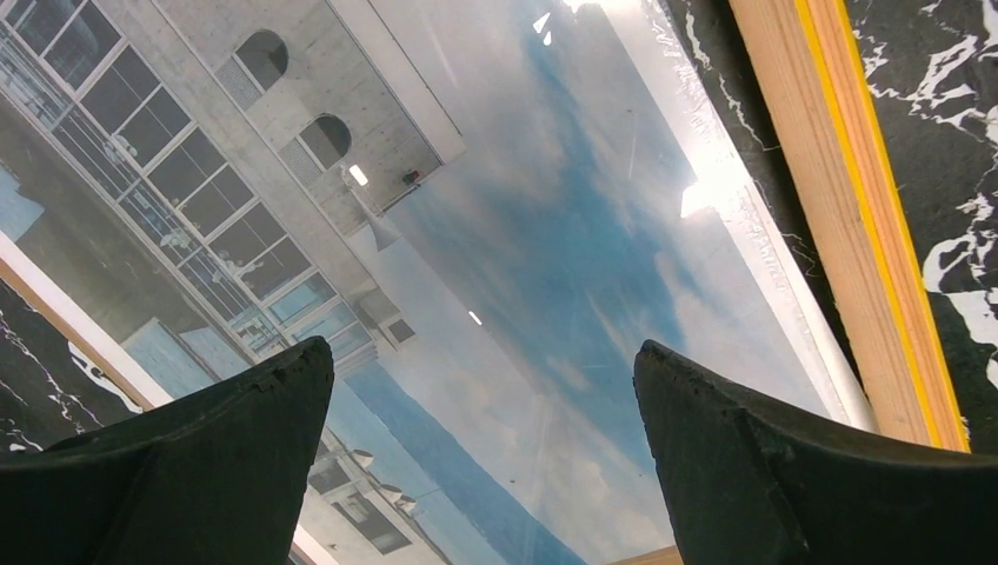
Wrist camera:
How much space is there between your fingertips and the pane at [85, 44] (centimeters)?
19.4 centimetres.
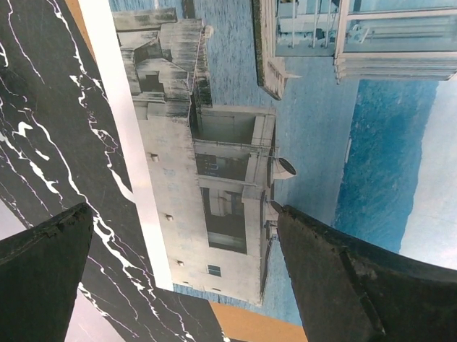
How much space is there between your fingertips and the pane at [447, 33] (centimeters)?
11.3 centimetres.
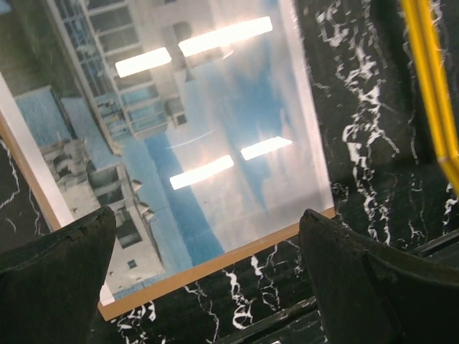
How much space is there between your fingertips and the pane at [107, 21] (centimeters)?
22.2 centimetres.
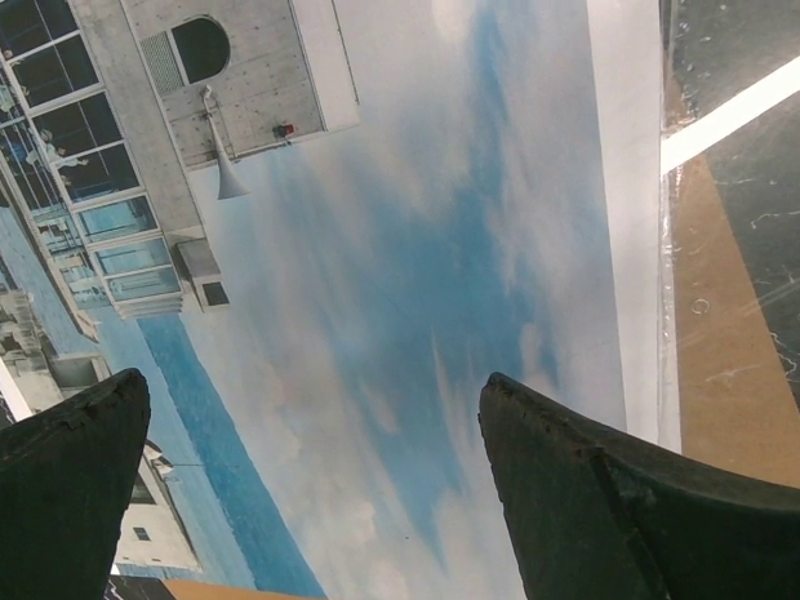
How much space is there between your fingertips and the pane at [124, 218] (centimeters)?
10.7 centimetres.
